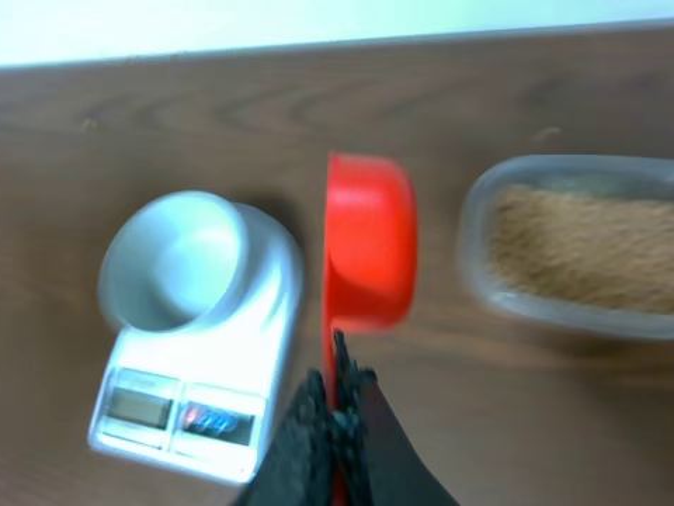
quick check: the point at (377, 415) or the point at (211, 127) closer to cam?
the point at (377, 415)
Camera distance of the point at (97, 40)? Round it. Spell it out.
sixty centimetres
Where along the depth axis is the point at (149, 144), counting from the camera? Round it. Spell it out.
fifty-three centimetres
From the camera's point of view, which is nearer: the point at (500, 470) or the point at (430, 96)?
the point at (500, 470)
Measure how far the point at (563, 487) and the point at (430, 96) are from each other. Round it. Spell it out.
thirty-six centimetres
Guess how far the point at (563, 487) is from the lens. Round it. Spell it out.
thirty centimetres
